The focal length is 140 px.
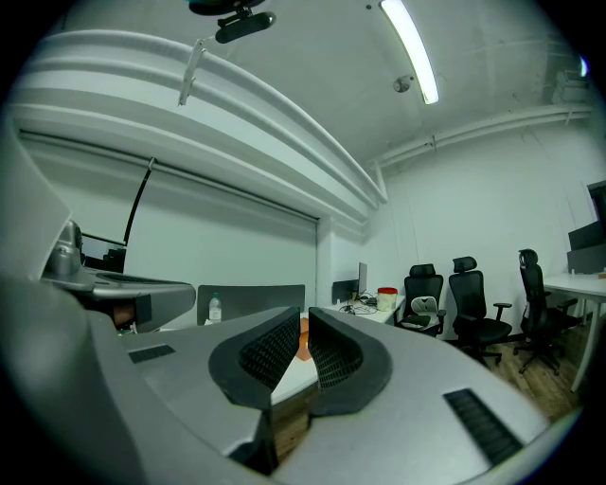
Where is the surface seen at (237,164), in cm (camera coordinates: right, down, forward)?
(-52.4, -58.5, 99.6)

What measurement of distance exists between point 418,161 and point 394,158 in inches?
18.85

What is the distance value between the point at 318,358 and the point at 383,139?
288.1 cm

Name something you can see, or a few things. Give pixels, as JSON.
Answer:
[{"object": "orange box", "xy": [303, 340]}]

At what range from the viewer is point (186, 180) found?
892 mm

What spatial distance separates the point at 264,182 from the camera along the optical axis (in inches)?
45.59

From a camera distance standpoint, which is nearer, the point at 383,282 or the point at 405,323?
the point at 405,323

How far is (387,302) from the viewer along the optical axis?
112.5 cm

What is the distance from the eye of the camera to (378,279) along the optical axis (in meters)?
2.088

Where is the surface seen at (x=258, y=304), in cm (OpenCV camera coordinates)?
(-30.1, 44.6, 89.1)

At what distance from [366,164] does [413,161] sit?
0.831 m

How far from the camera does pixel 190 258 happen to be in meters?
0.863

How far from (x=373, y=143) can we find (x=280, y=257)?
2.408 metres

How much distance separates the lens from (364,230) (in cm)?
242.6

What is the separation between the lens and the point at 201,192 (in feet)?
3.194

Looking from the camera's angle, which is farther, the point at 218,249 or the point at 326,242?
the point at 326,242

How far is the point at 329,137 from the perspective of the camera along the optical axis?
91.7 cm

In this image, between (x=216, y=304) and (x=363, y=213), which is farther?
(x=363, y=213)
